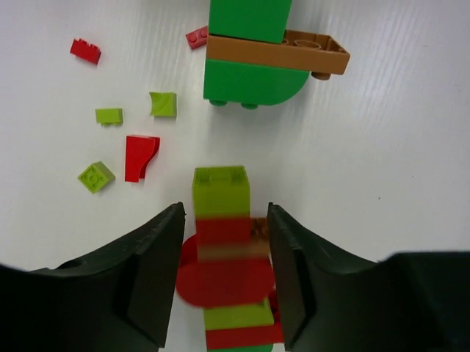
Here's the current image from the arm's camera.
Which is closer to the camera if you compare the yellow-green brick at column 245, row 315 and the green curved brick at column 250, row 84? The green curved brick is the nearer one.
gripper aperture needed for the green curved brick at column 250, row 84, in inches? About 0.8 inches across.
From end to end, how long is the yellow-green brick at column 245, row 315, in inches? Best guess, 1.8 inches.
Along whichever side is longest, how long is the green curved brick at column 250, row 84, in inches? 1.7 inches end to end.
